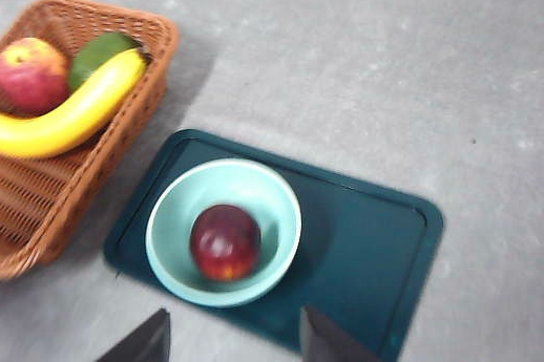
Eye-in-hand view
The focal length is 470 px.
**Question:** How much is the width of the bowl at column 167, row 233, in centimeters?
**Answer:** The bowl at column 167, row 233: about 11.9 centimeters.

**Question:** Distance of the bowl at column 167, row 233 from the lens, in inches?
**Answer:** It's about 15.2 inches away.

